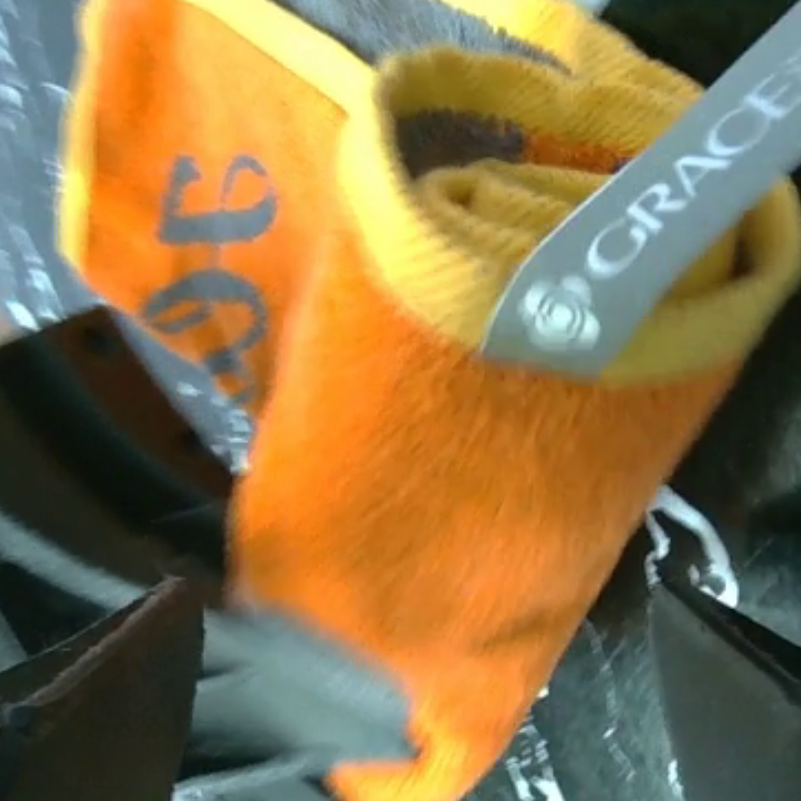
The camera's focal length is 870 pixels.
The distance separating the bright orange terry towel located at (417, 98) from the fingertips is 8 cm.
